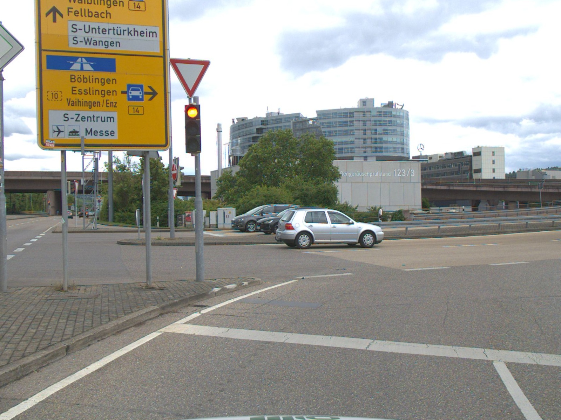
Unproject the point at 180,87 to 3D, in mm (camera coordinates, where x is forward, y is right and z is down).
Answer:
(10744, -1902, -2225)

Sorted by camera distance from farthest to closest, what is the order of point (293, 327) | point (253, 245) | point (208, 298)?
point (253, 245) → point (208, 298) → point (293, 327)

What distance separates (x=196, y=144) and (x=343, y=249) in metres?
11.0

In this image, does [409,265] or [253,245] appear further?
[253,245]

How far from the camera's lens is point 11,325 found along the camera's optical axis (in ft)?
21.4

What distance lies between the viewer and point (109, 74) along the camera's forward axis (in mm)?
9866

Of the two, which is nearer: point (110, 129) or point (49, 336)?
point (49, 336)

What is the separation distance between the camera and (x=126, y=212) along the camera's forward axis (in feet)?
207

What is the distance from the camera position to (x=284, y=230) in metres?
20.7

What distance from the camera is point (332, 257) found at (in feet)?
57.1

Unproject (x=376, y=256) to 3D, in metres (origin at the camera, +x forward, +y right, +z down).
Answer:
(17.83, 3.00, 1.39)

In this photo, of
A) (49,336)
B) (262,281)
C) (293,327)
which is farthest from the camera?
(262,281)

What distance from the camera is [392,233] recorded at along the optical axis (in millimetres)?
28373

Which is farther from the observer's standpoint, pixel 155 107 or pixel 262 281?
pixel 262 281

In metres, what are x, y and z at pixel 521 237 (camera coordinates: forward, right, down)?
(26.06, 10.94, 1.20)

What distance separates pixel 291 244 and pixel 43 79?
12467mm

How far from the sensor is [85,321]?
22.2ft

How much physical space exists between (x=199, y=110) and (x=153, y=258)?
770cm

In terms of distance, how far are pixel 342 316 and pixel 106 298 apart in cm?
370

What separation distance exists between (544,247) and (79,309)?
1813 cm

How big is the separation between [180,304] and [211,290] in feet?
4.04

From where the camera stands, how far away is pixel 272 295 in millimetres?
9924

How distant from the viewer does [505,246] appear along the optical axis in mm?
21594
